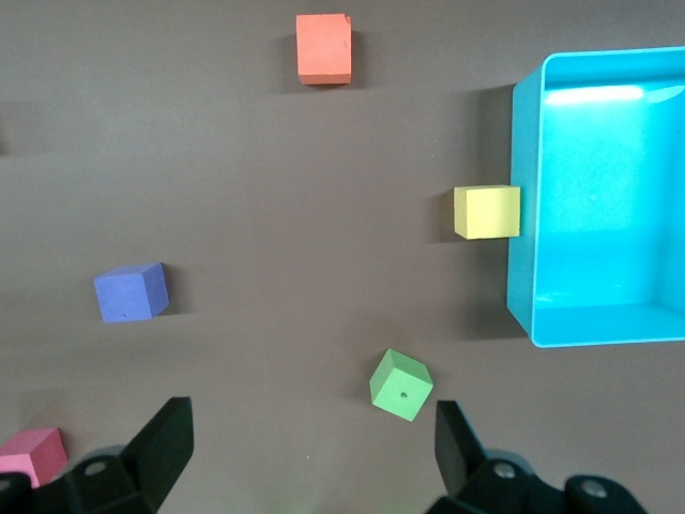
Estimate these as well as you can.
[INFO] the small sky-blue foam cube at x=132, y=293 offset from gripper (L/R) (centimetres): left 24.7
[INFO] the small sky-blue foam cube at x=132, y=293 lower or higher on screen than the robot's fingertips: higher
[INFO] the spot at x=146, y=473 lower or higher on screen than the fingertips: lower
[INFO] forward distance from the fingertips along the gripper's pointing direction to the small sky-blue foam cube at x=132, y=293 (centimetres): 34.2
